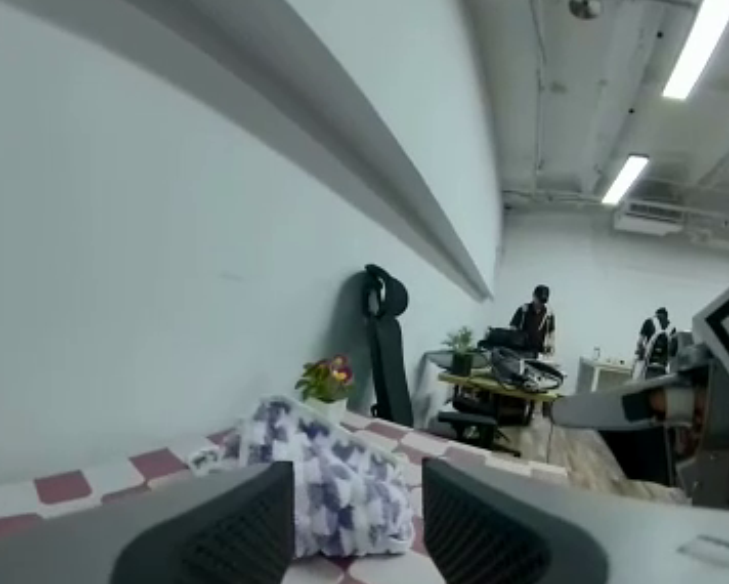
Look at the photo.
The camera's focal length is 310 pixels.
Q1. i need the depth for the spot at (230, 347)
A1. The camera is 582 millimeters from the spot at (230, 347).

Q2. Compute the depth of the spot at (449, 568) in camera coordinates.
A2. Looks like 83 millimeters.

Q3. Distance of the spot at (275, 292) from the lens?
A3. Maybe 688 millimeters.

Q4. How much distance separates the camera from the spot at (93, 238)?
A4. Around 345 millimeters.

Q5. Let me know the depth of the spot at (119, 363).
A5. The depth is 386 millimeters.

